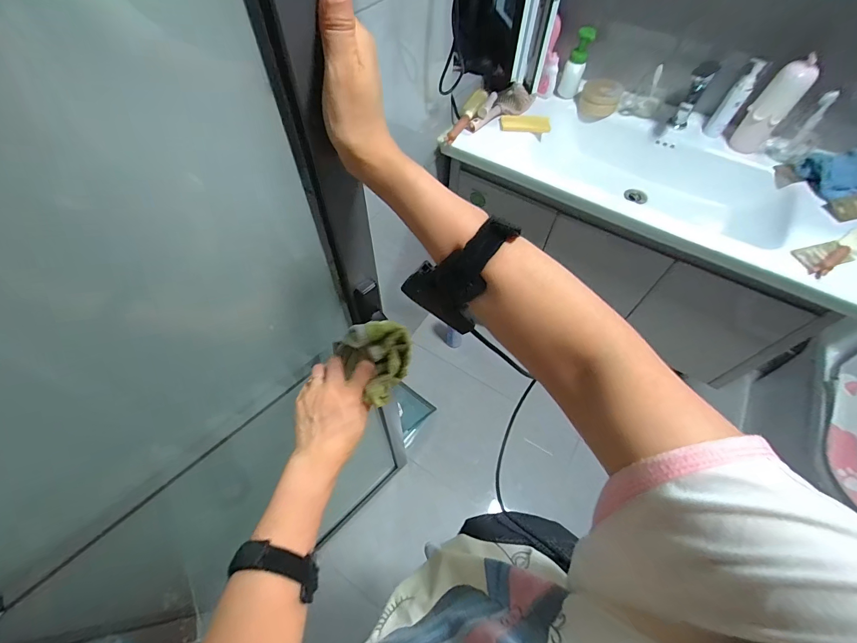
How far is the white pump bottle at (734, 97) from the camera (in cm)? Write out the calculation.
Edges: (763, 59), (708, 136)
Real span ≈ 24.2 cm
Apparent span = √((763 − 708)² + (136 − 59)²) = 95 px
Focal length ≈ 380 px
Depth = focal length × real span / apparent span = 380 × 24.2 / 95 = 96.8 cm
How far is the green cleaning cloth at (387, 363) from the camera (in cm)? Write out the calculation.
Edges: (375, 320), (376, 408)
Real span ≈ 10.0 cm
Apparent span = √((376 − 375)² + (408 − 320)²) = 88 px
Depth = focal length × real span / apparent span = 380 × 10.0 / 88 = 43.2 cm
